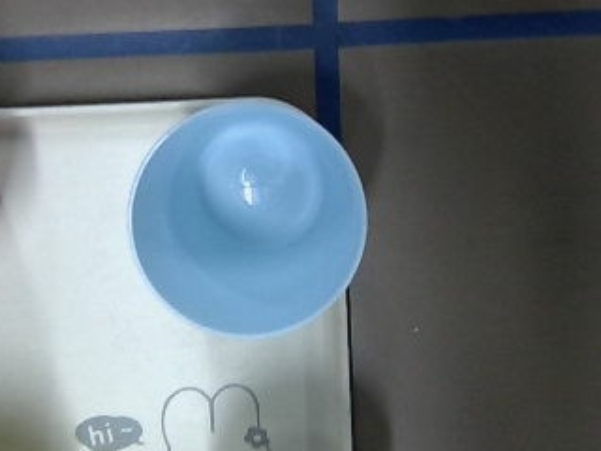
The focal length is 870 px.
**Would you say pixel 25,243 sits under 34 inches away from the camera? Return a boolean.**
True

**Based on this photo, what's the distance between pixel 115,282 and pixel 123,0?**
4.6 inches

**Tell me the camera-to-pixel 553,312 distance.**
14.7 inches

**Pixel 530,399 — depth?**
15.0 inches

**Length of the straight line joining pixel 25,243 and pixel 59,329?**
1.6 inches

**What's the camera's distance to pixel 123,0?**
13.7 inches

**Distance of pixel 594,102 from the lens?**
14.0 inches

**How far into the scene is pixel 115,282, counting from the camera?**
14.6 inches

